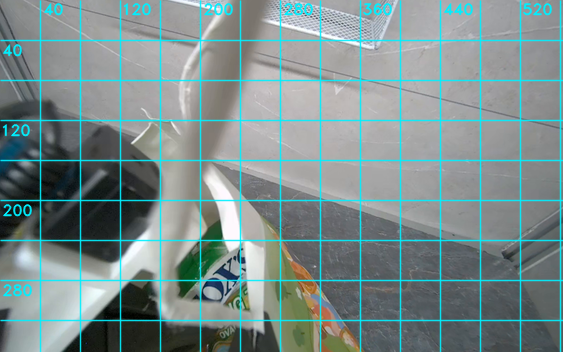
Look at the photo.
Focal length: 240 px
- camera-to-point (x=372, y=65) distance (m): 0.399
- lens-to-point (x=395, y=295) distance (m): 0.392
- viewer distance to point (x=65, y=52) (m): 0.489
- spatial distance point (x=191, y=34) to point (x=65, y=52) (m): 0.325
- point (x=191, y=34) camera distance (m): 0.423
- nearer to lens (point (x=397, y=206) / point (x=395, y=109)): point (x=395, y=109)
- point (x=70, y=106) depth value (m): 0.571
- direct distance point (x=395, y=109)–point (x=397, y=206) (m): 0.206
